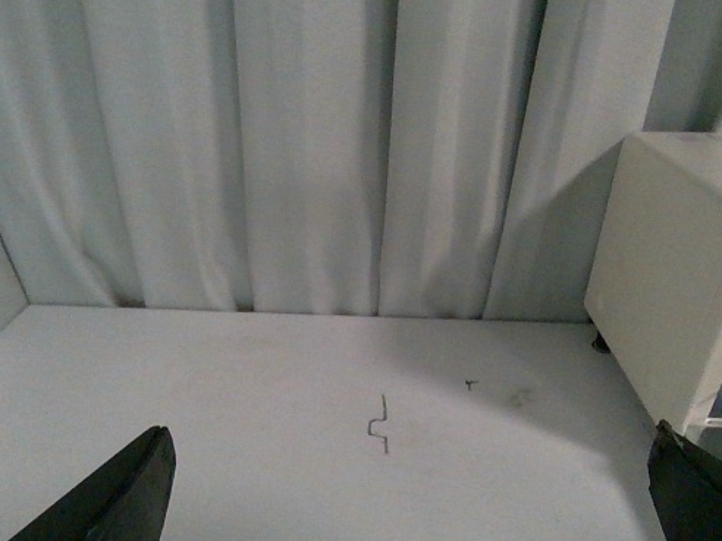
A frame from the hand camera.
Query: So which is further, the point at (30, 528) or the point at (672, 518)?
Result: It's the point at (672, 518).
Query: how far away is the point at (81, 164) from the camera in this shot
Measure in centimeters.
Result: The camera is 52.7 centimetres from the point at (81, 164).
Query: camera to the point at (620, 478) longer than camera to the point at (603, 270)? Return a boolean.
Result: false
